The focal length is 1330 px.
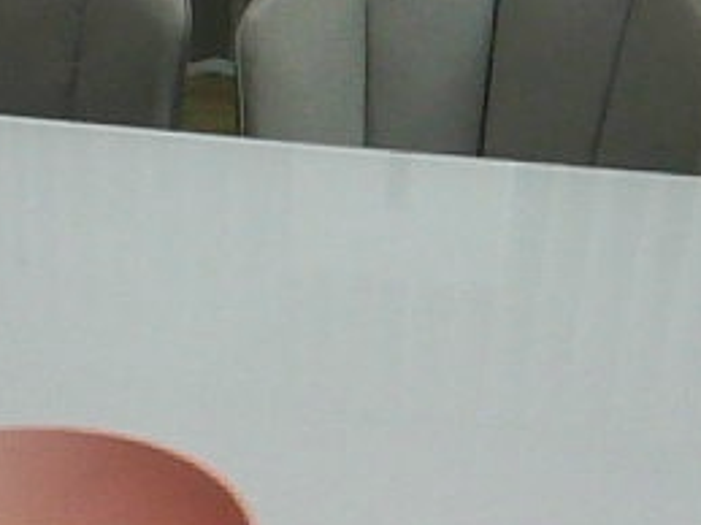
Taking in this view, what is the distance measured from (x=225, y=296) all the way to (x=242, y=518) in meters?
0.302

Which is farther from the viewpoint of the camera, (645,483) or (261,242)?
(261,242)

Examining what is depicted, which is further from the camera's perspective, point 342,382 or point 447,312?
point 447,312

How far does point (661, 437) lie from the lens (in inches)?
22.32

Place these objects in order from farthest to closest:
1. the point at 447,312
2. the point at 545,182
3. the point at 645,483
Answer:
the point at 545,182 → the point at 447,312 → the point at 645,483

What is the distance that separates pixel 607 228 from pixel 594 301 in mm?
121

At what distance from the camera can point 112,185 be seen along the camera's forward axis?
824 millimetres

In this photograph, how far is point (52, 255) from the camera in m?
0.710

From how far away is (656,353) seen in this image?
64.7cm

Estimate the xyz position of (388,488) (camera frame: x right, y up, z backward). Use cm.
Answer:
(1.5, -8.7, -51.0)

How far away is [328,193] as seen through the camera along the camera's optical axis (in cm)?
83.7

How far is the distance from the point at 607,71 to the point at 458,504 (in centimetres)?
86.6

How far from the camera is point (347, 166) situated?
35.12 inches

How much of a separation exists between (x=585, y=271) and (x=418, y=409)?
20.6 cm

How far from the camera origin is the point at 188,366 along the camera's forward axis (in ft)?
1.963

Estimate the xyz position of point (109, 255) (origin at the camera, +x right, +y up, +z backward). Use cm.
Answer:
(-12.9, 0.3, -71.6)

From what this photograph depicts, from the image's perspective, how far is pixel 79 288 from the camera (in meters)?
0.671

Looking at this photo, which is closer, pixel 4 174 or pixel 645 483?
pixel 645 483

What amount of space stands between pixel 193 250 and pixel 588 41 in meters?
0.684

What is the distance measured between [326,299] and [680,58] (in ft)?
2.207

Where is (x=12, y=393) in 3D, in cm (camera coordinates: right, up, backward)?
(-14.3, -5.6, -56.2)

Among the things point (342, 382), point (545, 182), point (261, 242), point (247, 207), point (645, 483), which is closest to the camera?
point (645, 483)

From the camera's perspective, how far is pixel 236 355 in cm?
61.1
